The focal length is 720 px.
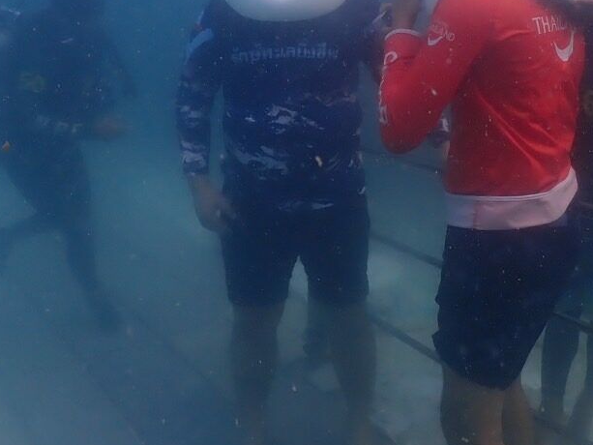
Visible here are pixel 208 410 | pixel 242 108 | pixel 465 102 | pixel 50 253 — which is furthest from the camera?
pixel 50 253

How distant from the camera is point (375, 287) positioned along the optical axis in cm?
696

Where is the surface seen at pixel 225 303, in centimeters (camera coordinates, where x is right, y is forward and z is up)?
(-48, 569, -57)

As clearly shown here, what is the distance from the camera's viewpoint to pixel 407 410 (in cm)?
436

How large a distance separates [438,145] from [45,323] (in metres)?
4.58

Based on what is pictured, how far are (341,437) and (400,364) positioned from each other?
144 centimetres

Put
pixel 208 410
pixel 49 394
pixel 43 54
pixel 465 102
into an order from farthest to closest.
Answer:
pixel 43 54
pixel 49 394
pixel 208 410
pixel 465 102

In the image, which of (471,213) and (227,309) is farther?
(227,309)

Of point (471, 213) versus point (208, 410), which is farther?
point (208, 410)

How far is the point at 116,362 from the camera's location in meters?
4.71

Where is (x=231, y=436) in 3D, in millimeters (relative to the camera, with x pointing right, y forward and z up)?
(-276, 3746, -998)

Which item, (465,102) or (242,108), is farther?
(242,108)

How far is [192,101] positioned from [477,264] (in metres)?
1.52

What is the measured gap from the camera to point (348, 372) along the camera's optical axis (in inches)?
135

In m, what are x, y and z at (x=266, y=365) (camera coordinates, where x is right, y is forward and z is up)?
(-0.11, 3.39, -0.61)

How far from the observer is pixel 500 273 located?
1.99 m

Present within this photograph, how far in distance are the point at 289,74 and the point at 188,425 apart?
1.96 meters

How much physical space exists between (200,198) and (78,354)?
231 centimetres

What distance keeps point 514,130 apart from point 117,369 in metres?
3.36

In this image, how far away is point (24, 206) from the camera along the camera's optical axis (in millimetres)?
16890

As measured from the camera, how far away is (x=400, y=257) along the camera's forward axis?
768 cm

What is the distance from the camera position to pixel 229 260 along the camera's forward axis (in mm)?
3203

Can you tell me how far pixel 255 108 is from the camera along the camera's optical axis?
113 inches
